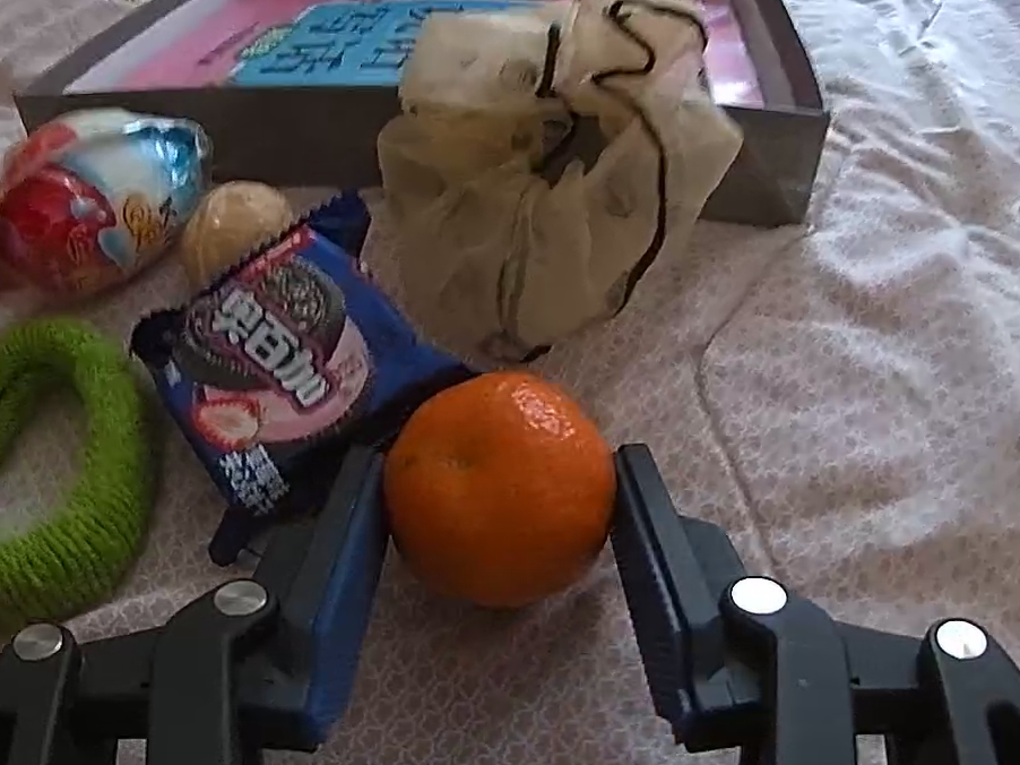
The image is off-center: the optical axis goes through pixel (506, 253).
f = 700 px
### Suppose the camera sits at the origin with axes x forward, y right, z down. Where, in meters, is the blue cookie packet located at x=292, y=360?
0.137, -0.043, 0.015

